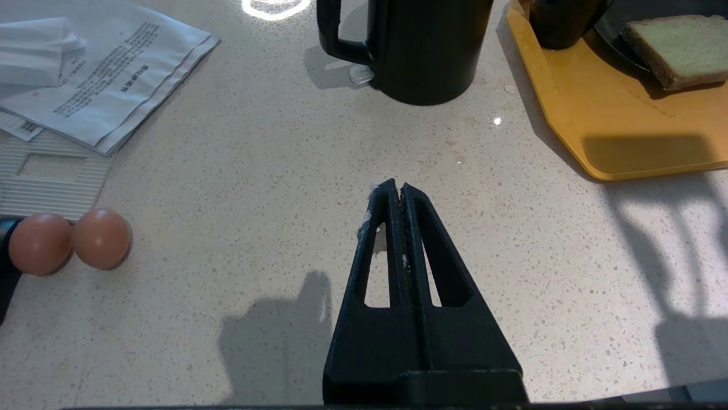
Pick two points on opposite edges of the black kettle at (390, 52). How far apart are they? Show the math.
Real size ~ 16.4 cm
Edge pixels: (326, 52), (479, 52)
Size in the image = 479 - 326 = 153 px
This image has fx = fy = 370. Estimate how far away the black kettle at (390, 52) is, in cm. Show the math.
Depth = focal length * real size / size in the image = 370 * 16.4 / 153 = 39.7 cm
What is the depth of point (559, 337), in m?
0.333
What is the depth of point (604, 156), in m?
0.415
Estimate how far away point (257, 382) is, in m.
0.321
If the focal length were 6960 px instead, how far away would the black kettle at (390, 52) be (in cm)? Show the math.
Depth = focal length * real size / size in the image = 6960 * 16.4 / 153 = 746.0 cm
